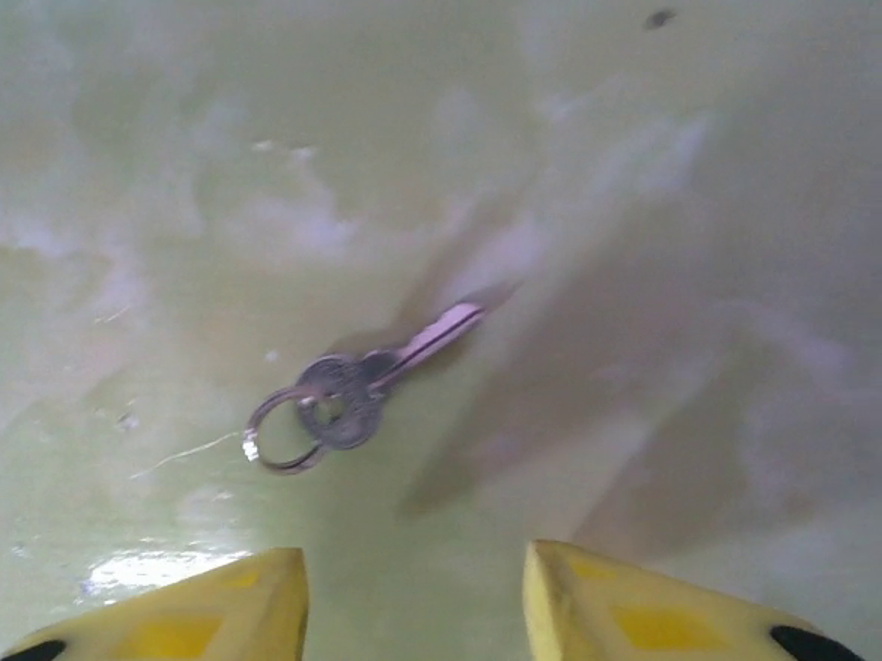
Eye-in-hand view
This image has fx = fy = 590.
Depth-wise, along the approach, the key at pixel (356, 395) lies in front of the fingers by 1.6 cm.
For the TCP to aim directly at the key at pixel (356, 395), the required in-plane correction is 1.0 cm left and 2.3 cm up.
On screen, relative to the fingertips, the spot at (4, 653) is lower.
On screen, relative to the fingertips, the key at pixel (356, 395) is higher.
